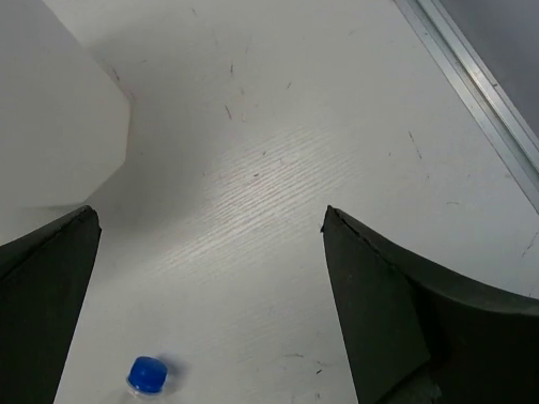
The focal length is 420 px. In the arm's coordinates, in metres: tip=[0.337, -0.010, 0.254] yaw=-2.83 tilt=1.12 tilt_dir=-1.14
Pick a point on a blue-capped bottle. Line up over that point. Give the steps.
Blue-capped bottle: at (140, 402)
Spot straight below the gripper: (285, 245)
Gap right in the picture ≈ -0.135 m
Gap up in the picture ≈ -0.143 m
Picture right, in the arm's axes = (cos(yaw), sin(yaw)) = (cos(-2.83), sin(-2.83)) = (-0.952, -0.307)
Picture up, in the arm's axes = (-sin(yaw), cos(yaw)) = (0.307, -0.952)
Move = gap right × picture right + gap up × picture up = -0.135 × (-0.952, -0.307) + (-0.143) × (0.307, -0.952) = (0.085, 0.178) m
New position = tip + move = (0.337, -0.010) + (0.085, 0.178) = (0.422, 0.168) m
Distance to move = √(0.085² + 0.178²) = 0.197 m
Lined up before moving (within 0.02 m)? 0.197 ≥ 0.02, so no
